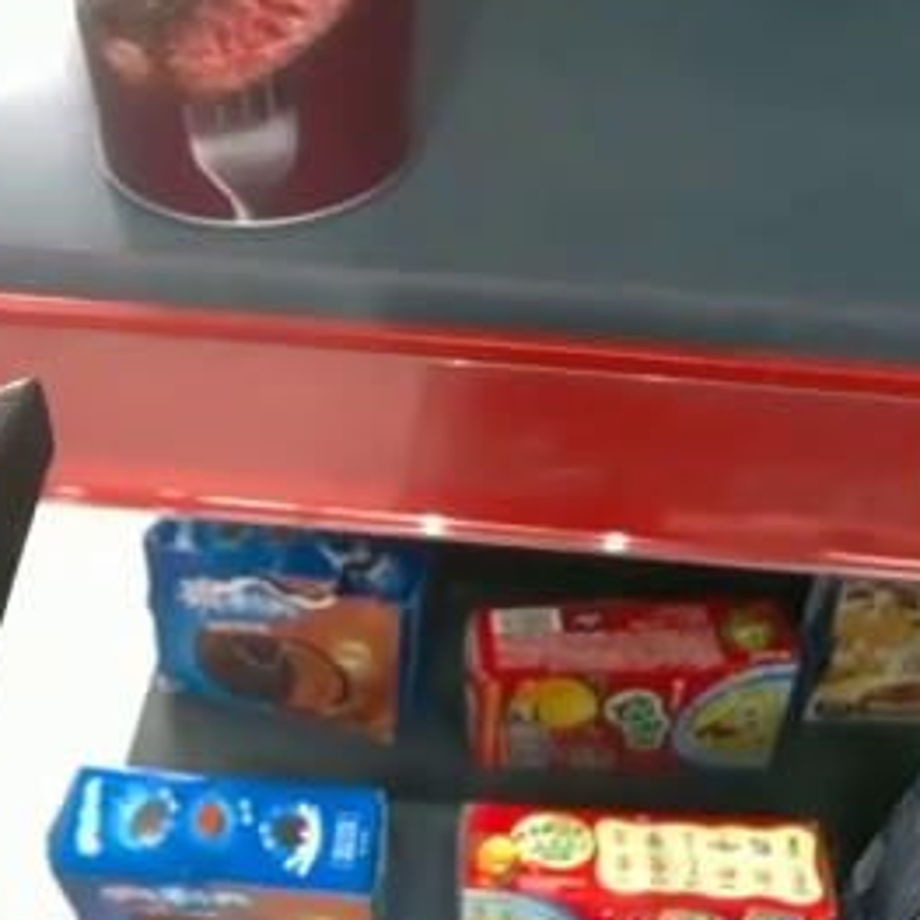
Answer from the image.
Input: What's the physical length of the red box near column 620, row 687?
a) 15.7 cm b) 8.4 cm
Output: a) 15.7 cm
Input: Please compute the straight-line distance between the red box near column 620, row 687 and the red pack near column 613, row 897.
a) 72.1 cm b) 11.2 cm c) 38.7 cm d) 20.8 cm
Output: b) 11.2 cm
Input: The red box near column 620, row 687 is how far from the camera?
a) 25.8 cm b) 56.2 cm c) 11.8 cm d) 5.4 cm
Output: b) 56.2 cm
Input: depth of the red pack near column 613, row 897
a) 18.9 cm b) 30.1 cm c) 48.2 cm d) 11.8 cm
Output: c) 48.2 cm
